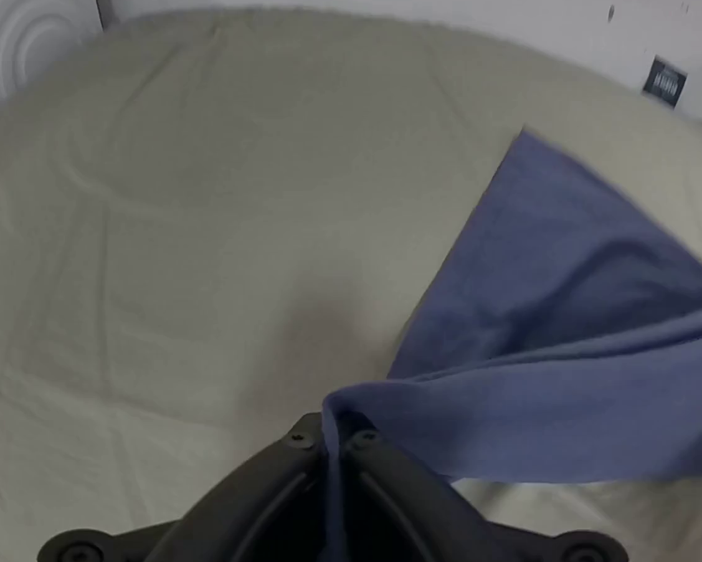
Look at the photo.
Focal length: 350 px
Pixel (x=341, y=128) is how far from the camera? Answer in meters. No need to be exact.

0.36 meters

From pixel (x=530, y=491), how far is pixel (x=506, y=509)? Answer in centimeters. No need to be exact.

2 centimeters

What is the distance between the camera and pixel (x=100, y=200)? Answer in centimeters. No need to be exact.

27 centimeters

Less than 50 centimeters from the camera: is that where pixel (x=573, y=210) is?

yes

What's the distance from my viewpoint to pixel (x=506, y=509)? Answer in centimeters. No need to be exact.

17 centimeters

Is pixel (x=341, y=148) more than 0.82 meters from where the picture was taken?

no

